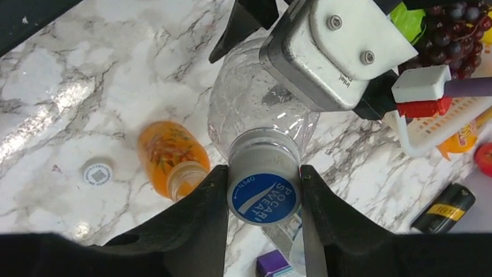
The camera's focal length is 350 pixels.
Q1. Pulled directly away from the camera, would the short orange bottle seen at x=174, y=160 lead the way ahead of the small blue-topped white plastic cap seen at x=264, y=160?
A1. yes

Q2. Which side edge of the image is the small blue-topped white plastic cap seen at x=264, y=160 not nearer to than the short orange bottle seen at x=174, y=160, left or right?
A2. left

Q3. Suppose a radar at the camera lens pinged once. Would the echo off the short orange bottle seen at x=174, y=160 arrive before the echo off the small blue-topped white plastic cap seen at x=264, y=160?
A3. no

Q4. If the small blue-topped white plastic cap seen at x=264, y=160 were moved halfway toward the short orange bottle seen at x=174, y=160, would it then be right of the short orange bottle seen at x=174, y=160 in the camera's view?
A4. yes

